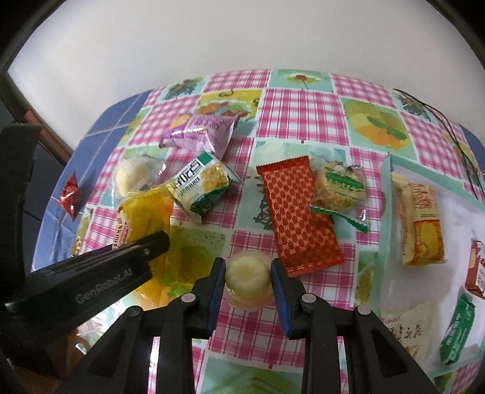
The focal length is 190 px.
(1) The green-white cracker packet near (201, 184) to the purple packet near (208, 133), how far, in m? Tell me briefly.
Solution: 0.067 m or so.
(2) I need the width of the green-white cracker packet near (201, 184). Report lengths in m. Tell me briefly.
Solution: Roughly 0.063 m.
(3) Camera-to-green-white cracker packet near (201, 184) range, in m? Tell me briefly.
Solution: Around 0.183 m.
